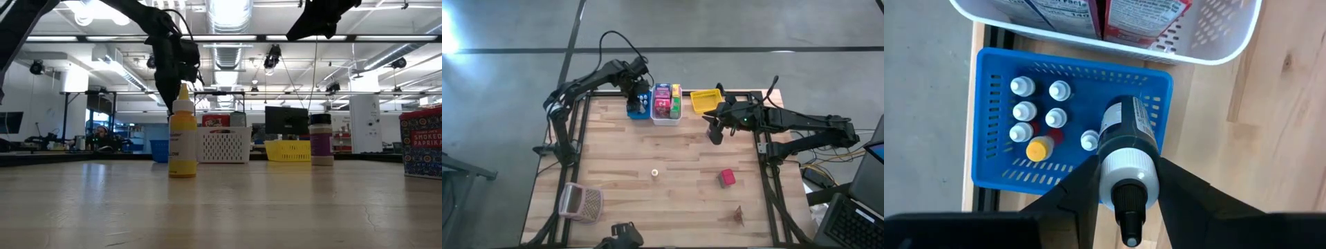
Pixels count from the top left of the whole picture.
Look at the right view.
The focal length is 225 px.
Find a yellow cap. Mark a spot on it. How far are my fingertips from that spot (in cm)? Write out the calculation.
Where the fingertips would meet: pixel (1127, 165), depth ≈ 11.0 cm
Yellow cap: pixel (1039, 148), depth ≈ 17.1 cm
Forward = object depth - fingertip depth = 17.1 - 11.0 = 6.1 cm
Right of the fingertips ≈ -6.2 cm
Down from the fingertips ≈ -0.3 cm
Distance = √(forward² + right² + down²) = √(6.1² + (-6.2)² + (-0.3)²) = 8.7 cm
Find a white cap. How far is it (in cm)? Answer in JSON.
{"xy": [1125, 166], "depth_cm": 9.5}
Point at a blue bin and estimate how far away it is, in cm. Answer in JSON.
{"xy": [994, 110], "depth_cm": 19.4}
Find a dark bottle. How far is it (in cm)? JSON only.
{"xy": [1124, 128], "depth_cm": 11.9}
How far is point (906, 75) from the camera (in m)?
1.046
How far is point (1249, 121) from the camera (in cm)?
23.2
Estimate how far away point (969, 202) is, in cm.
23.8
